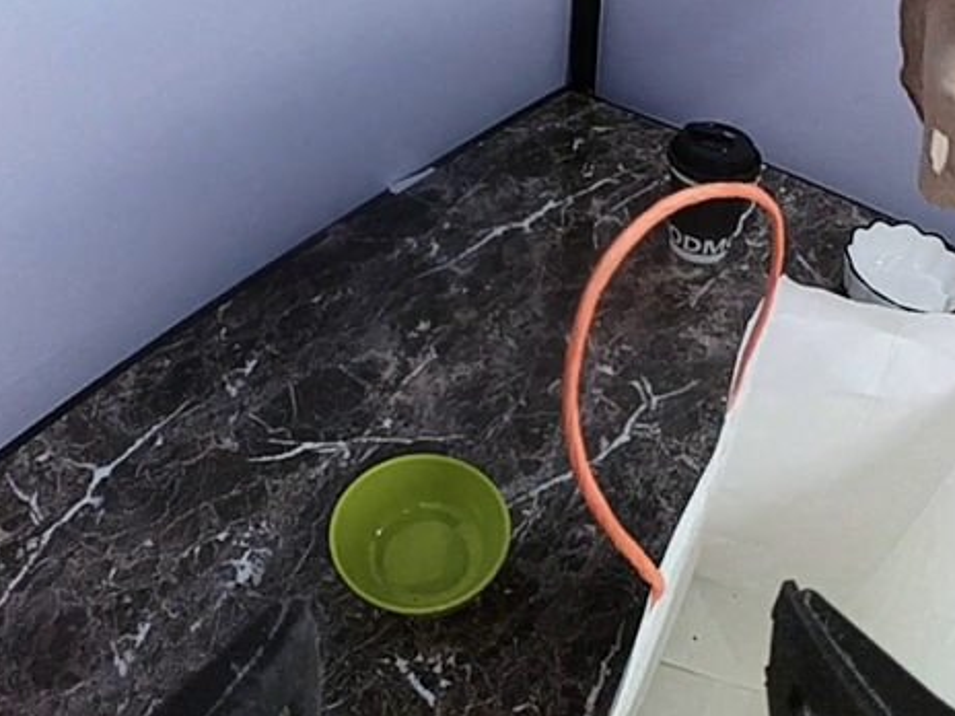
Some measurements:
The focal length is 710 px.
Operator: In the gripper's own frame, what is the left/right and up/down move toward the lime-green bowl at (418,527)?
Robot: Left by 7.8 cm; down by 25.9 cm
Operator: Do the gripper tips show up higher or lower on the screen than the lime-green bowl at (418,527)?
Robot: Lower
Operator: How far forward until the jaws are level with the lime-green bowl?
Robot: About 27.8 cm
